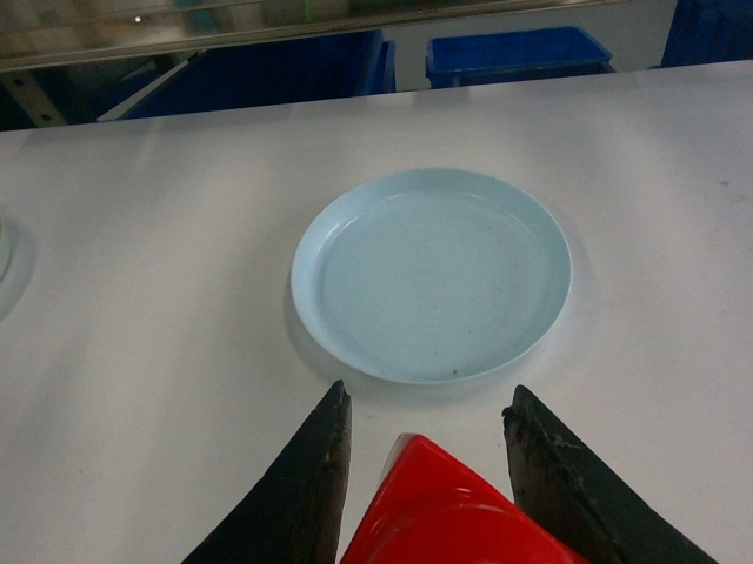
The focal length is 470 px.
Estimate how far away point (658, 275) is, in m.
0.317
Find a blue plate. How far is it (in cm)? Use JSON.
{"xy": [432, 286], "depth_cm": 32.7}
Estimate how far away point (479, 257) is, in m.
0.338
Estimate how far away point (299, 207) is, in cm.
39.9
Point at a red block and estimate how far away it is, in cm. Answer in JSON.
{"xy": [441, 511], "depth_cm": 6.7}
